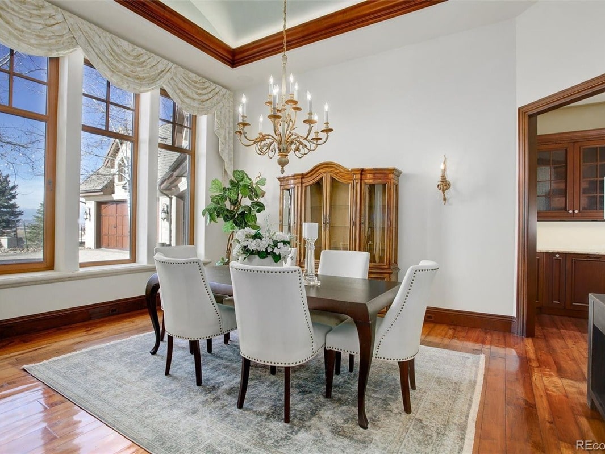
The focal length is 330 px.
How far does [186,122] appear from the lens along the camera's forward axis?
5005 millimetres

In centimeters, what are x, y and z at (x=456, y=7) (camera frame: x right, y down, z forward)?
(149, -213, 322)

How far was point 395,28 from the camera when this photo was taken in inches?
141

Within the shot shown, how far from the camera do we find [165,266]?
2.20m

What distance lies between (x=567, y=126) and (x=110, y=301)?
6.26 meters

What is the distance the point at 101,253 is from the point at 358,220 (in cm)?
314

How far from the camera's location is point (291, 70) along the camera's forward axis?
4.64 meters

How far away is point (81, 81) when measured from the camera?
360 cm

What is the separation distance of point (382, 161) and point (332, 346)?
2.72m

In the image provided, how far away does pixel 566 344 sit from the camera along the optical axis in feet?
10.3

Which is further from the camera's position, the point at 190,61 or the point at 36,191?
the point at 190,61

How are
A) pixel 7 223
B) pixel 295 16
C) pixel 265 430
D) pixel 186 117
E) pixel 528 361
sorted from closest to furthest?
pixel 265 430, pixel 528 361, pixel 7 223, pixel 295 16, pixel 186 117

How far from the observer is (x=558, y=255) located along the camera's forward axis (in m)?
4.12

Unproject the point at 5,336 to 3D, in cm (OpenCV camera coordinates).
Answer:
(-272, 101, 307)

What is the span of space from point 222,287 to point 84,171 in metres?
2.70

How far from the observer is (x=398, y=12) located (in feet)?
11.0

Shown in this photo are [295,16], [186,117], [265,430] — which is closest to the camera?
[265,430]

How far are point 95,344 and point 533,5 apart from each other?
16.9 ft

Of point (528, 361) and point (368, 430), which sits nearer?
point (368, 430)

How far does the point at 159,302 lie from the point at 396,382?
329 cm

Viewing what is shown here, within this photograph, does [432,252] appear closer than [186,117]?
Yes

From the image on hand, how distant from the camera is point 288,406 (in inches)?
71.5

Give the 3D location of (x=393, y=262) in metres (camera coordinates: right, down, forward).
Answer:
(1.05, 0.40, 3.79)
